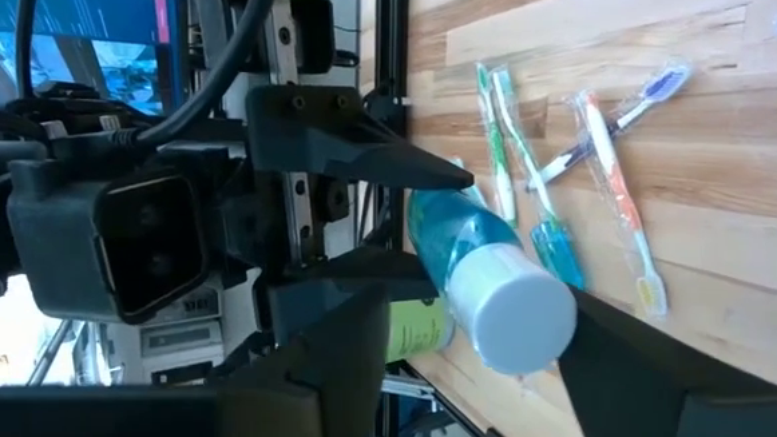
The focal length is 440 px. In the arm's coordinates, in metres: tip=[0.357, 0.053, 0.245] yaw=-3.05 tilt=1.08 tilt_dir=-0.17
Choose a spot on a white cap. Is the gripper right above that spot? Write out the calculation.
White cap: pixel (515, 316)
Spot straight below the gripper: (470, 298)
Gap right in the picture ≈ 0.023 m
Gap up in the picture ≈ 0.003 m
Picture right, in the arm's axes = (cos(yaw), sin(yaw)) = (cos(-3.05), sin(-3.05)) = (-0.996, -0.091)
Picture up, in the arm's axes = (-sin(yaw), cos(yaw)) = (0.091, -0.996)
Move = gap right × picture right + gap up × picture up = 0.023 × (-0.996, -0.091) + 0.003 × (0.091, -0.996) = (-0.023, -0.005) m
Goal = tip + move = (0.357, 0.053) + (-0.023, -0.005) = (0.334, 0.048) m
Length of the move = √((-0.023)² + (-0.005)²) = 0.024 m
Lined up (within 0.02 m)? 0.024 ≥ 0.02, so no
